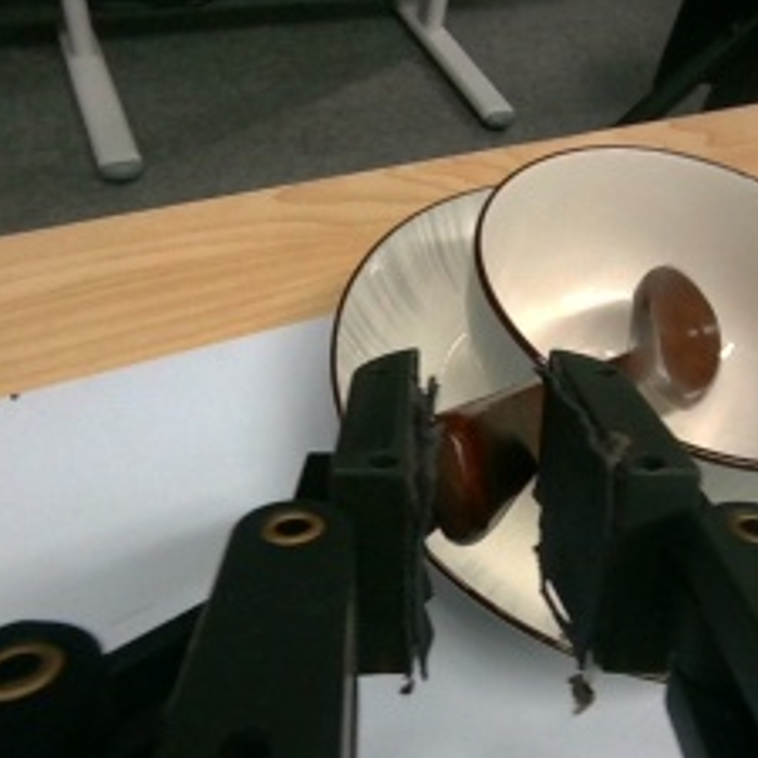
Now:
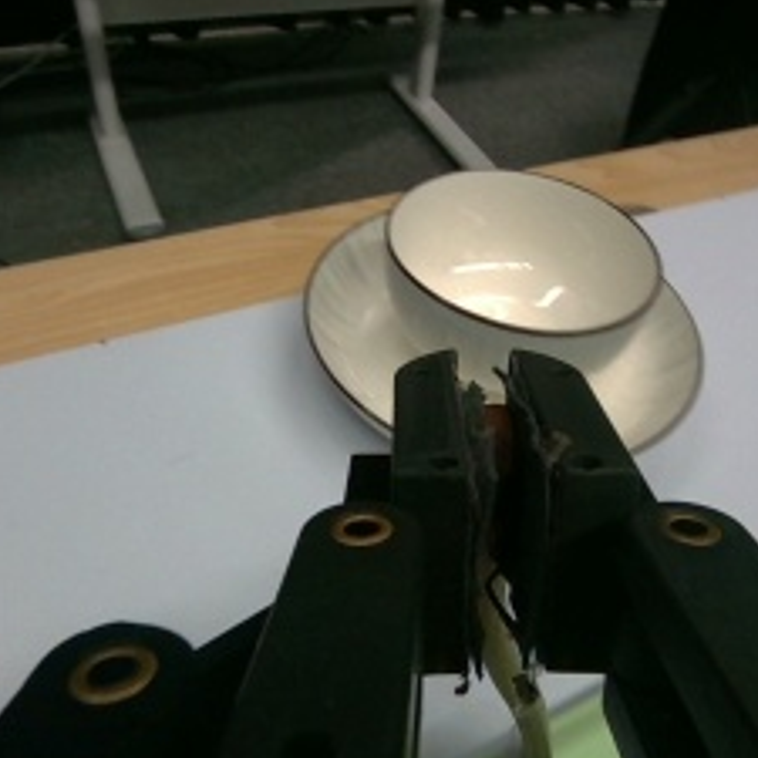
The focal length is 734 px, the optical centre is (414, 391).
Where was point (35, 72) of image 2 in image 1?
out of view
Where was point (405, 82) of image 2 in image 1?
[414, 8]
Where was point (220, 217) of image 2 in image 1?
[206, 154]
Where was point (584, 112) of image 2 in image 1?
[607, 50]
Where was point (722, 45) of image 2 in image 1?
out of view
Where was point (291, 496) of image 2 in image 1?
hidden
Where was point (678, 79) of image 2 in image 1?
[723, 16]
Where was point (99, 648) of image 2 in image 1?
on the gripper
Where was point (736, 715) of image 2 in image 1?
on the gripper
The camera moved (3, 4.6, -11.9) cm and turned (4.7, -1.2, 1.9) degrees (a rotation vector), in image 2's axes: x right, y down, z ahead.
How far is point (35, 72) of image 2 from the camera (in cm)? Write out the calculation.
Same point in image 1: out of view, so can't triangulate
Depth ≈ 181.0 cm
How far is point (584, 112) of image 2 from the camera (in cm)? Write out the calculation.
Same point in image 1: (607, 50)
Lens distortion: small
Without the rotation = (607, 50) rotated by (-4.7, 1.2, -1.9) degrees = (607, 113)
Shift in x = 607 − 584 = 23 px
Pixels from centre = 607 − 414 = 193 px
Depth = (focal length × move right − pixels from centre × move ahead) ÷ shift = (734 × 3 − 193 × (-11.9)) ÷ 23 = (2202 − (-2296.7)) ÷ 23 = 4498.7 ÷ 23 = 195.6 cm
